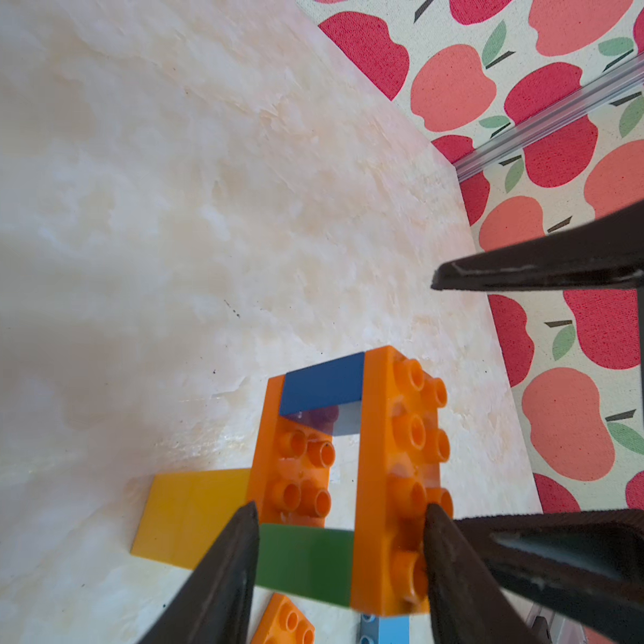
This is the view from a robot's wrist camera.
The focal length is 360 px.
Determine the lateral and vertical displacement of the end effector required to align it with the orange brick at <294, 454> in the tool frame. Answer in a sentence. The horizontal and vertical correction to target the orange brick at <294, 454> is 1.4 cm left and 0.2 cm up.
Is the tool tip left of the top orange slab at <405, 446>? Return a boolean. true
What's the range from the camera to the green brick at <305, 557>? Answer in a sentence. Along the camera's viewing axis, the green brick at <305, 557> is 8.7 cm out.
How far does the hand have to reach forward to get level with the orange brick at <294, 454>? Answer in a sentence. The gripper's remaining advance to be level with the orange brick at <294, 454> is 1.9 cm.
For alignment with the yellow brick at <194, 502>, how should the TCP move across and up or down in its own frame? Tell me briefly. Move 5.9 cm left and 4.1 cm down.
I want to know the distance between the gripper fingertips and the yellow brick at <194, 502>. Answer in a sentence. Distance from the claw tips to the yellow brick at <194, 502> is estimated at 8.0 cm.
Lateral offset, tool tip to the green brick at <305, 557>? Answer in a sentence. In the left-right direction, the green brick at <305, 557> is displaced from the claw by 0.8 cm left.
